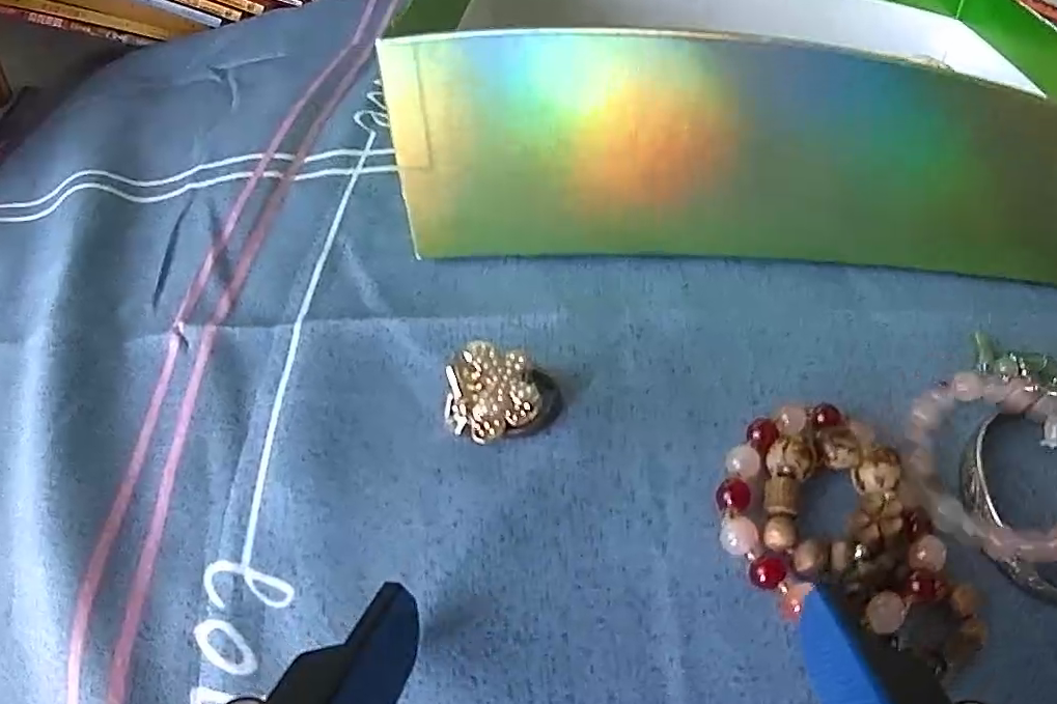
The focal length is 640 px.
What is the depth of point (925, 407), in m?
0.160
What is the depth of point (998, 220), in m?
0.170
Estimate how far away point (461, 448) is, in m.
0.149
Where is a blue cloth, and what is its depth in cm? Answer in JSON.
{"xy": [86, 387], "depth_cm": 15.3}
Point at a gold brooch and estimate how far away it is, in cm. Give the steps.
Location: (496, 393)
Opposite edges: (500, 439), (502, 348)
Span in pixels = sqrt((502 - 500)^2 + (439 - 348)^2) = 91 px
Real span: about 2.1 cm
Depth = focal length * real span / span in pixels = 640 * 2.1 / 91 = 14.8 cm
